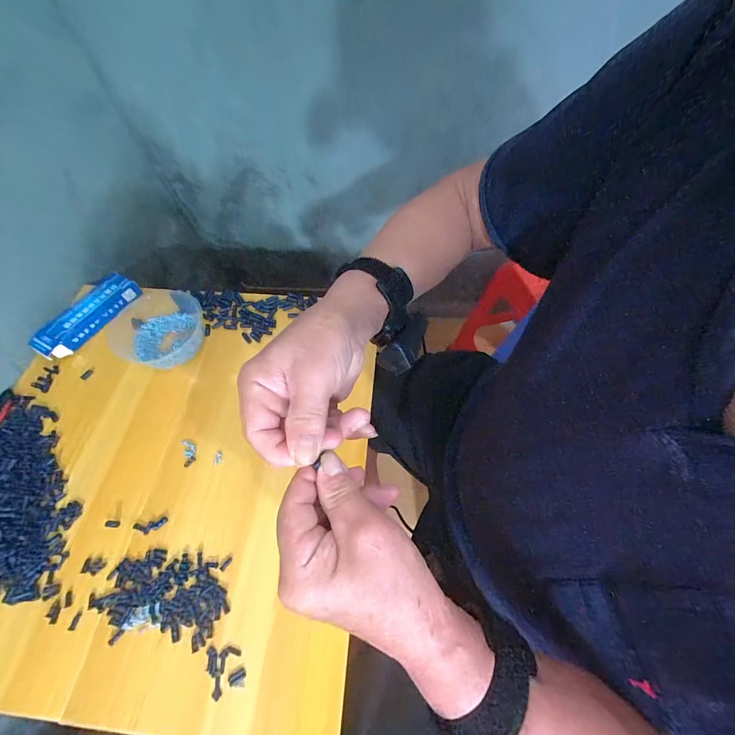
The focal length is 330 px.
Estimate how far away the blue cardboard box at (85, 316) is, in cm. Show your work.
Edges: (40, 354), (131, 280)
Physical size ≈ 20.8 cm
Apparent size = √((131 − 40)² + (354 − 280)²) = 117 px
Depth = focal length × physical size ÷ apparent size = 330 × 20.8 ÷ 117 = 58.7 cm
